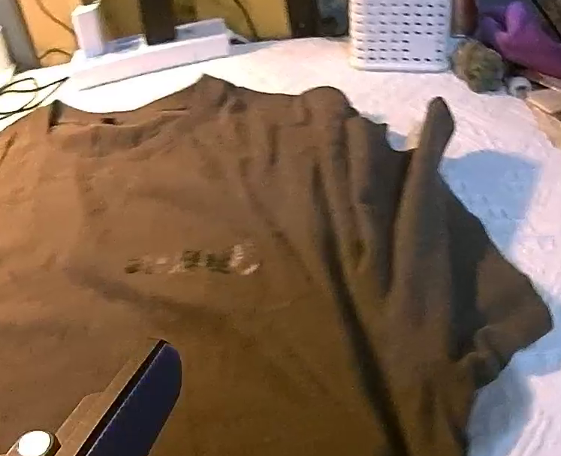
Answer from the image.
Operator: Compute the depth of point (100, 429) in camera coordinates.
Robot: 77 millimetres
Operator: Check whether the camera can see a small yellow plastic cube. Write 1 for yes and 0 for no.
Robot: 0
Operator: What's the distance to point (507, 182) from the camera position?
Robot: 280 millimetres
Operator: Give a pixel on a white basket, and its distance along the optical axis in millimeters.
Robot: (402, 7), 373 millimetres
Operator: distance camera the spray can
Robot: not in the image
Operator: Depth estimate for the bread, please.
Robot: no bread in this image
